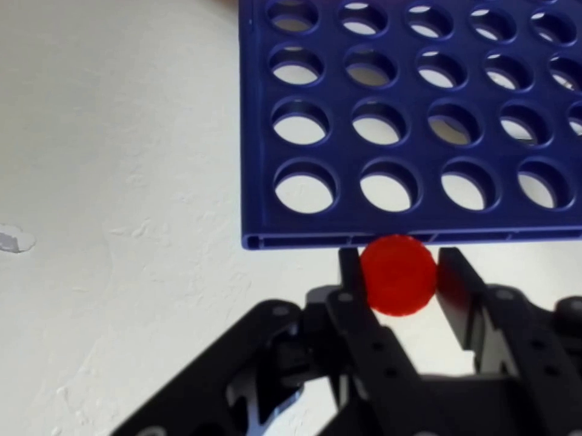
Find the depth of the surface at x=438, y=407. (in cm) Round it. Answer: 8 cm.
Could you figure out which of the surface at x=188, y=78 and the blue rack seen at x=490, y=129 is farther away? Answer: The surface at x=188, y=78.
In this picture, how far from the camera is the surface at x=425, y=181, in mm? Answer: 181 mm.
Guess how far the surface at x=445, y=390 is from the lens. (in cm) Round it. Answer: 9 cm.
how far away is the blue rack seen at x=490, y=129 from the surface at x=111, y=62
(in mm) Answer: 229 mm.
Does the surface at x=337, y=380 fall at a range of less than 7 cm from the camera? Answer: No.
